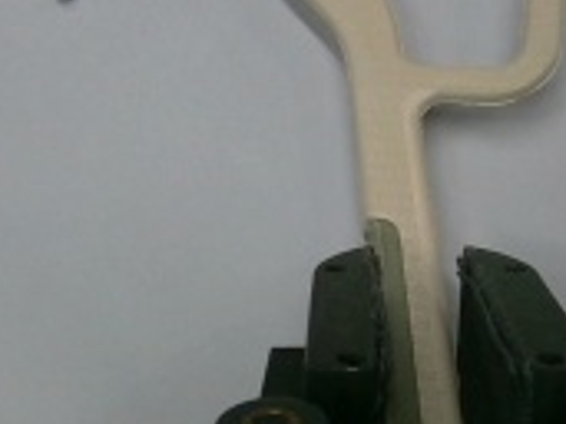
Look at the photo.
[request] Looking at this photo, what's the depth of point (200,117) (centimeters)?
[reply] Point (200,117) sits about 12.3 cm away.
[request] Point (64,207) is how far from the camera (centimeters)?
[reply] That's 12.0 cm.
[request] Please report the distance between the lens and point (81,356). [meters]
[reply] The depth is 0.103 m.
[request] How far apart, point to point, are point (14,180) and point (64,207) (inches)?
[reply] It comes to 0.5 in.
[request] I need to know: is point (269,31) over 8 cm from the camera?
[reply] yes
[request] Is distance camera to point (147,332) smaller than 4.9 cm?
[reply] no
